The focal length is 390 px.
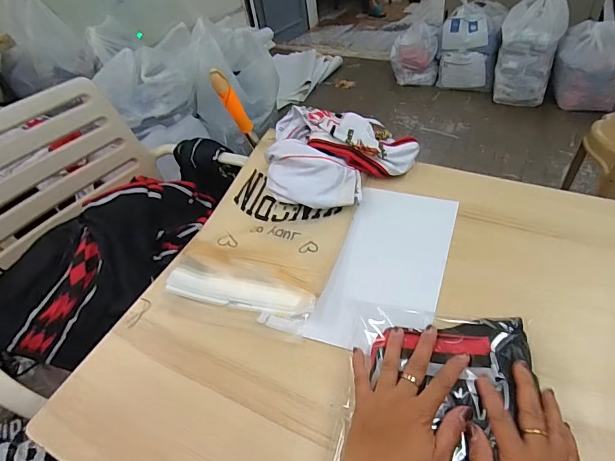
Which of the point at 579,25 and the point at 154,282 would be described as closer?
the point at 154,282

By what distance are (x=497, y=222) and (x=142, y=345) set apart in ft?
1.698

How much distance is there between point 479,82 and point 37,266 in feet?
7.746

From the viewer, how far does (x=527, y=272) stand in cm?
48.3

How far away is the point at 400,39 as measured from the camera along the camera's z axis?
96.23 inches

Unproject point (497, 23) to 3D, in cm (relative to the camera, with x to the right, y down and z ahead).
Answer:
(112.8, -122.2, 221.9)

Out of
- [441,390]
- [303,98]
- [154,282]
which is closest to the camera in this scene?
[441,390]

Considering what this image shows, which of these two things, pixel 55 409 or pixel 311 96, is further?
pixel 311 96

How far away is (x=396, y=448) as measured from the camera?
0.323 m

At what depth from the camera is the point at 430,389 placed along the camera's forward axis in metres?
0.360

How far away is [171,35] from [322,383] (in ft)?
6.985

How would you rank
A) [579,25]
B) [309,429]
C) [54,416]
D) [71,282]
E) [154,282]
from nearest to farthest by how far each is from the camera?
[309,429] < [54,416] < [154,282] < [71,282] < [579,25]

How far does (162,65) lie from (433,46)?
1569 millimetres

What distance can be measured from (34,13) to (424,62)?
1958 mm

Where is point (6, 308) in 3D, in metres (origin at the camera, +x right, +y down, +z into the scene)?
(-0.482, 0.126, 0.674)

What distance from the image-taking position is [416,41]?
2.322 m

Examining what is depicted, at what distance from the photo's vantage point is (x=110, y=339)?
1.774 ft

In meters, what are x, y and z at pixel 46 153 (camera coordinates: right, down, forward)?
(-0.504, -0.149, 0.806)

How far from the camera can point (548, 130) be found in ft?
6.449

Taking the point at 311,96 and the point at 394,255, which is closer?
the point at 394,255

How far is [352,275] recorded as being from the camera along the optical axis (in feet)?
1.747

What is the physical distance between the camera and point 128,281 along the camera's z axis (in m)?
0.654

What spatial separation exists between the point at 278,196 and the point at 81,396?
0.367 metres
